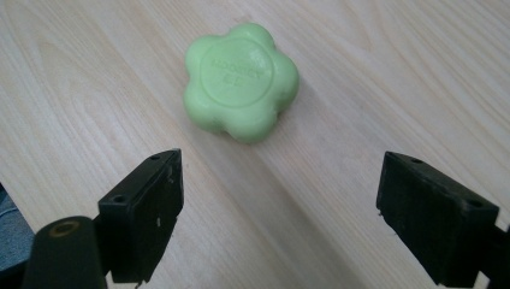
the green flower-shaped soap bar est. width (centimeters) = 5.6
